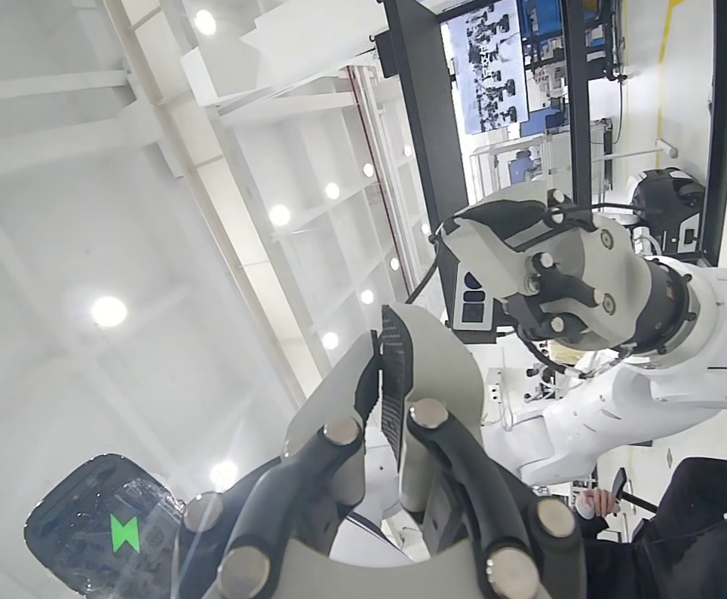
Depth check: which is nearer the camera, pixel [666, 106] or pixel [191, 23]?
Answer: pixel [666, 106]
How far is pixel [700, 578] from where the picture was taken?
Answer: 70 centimetres
how far behind pixel [33, 588], depth-wise, is pixel [243, 309]?
Answer: 119 centimetres
At what distance from the camera does pixel [345, 47] appear?
Answer: 266 centimetres
What's the depth to pixel [111, 44]?
Answer: 266 centimetres
what's the real distance pixel [33, 588] to pixel [191, 23]
Answer: 408 centimetres
